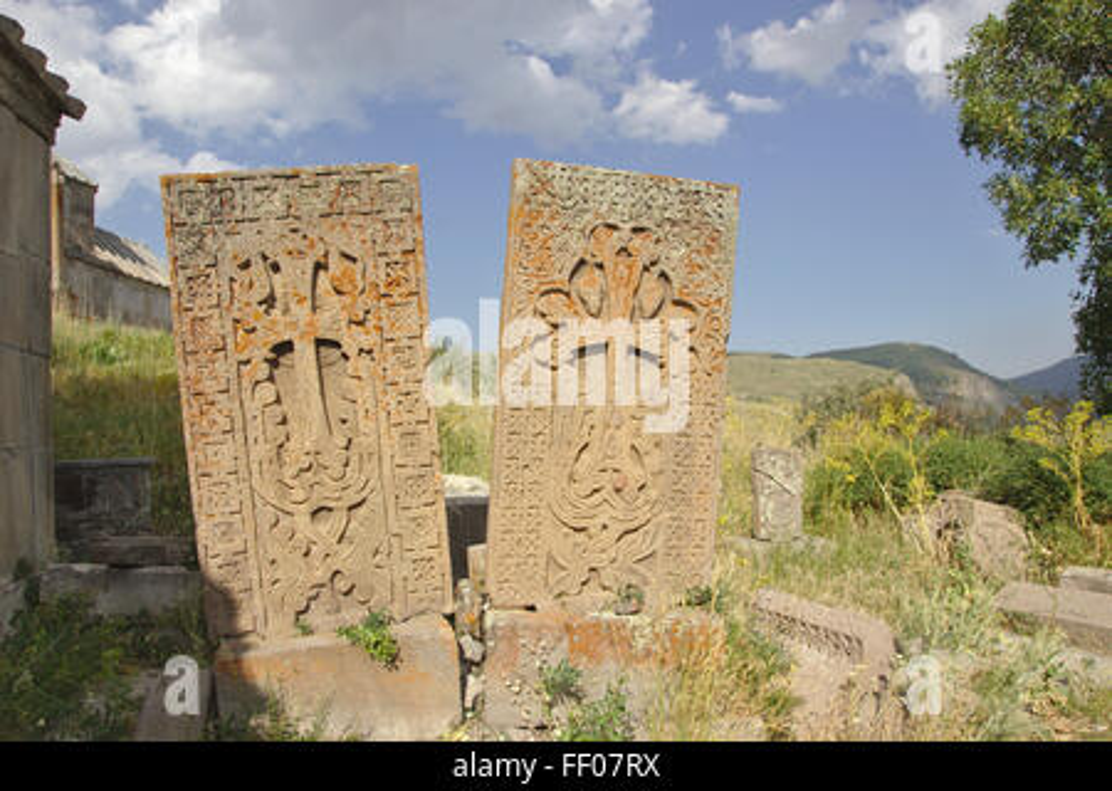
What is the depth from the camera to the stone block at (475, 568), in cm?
425.4
